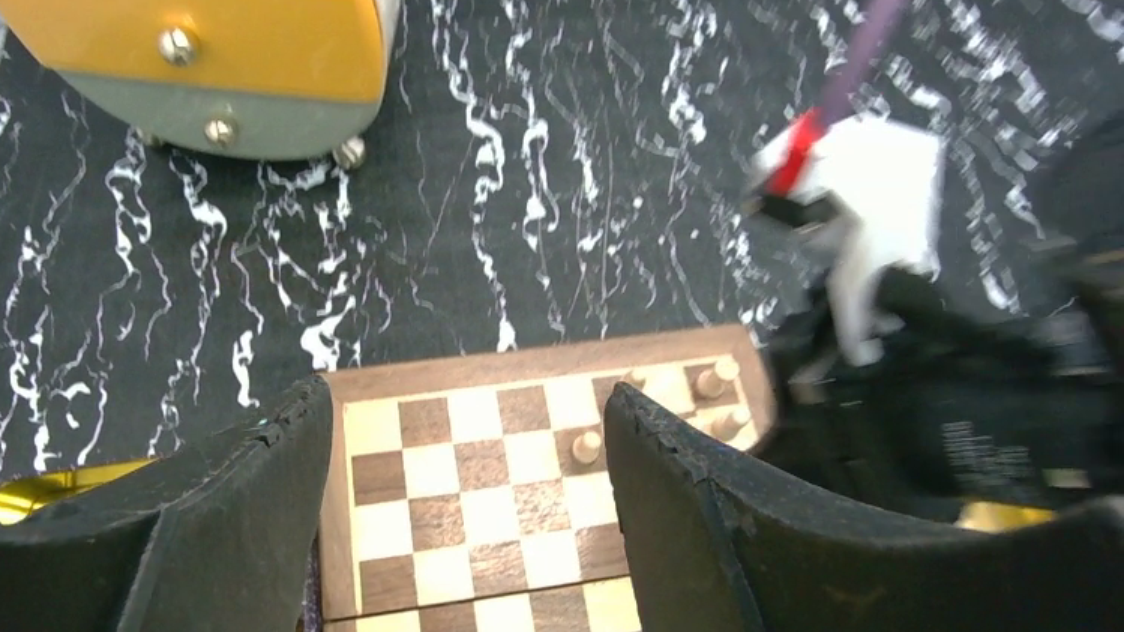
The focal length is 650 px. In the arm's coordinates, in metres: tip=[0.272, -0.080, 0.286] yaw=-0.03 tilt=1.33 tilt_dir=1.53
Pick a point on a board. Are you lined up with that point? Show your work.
Board: at (467, 520)
Spot straight below the gripper: (447, 536)
Error right in the image ≈ 0.011 m
Error up in the image ≈ 0.008 m
Image right, in the arm's axes = (cos(yaw), sin(yaw)) = (cos(-0.03), sin(-0.03)) = (1.000, -0.030)
Image up, in the arm's axes = (-sin(yaw), cos(yaw)) = (0.030, 1.000)
Move = error right * image right + error up * image up = 0.011 * (1.000, -0.030) + 0.008 * (0.030, 1.000) = (0.011, 0.008) m
Target = tip + move = (0.272, -0.080) + (0.011, 0.008) = (0.283, -0.072) m
Distance to move = sqrt(0.011^2 + 0.008^2) = 0.014 m
Lined up (within 0.02 m)? 0.014 < 0.02, so yes
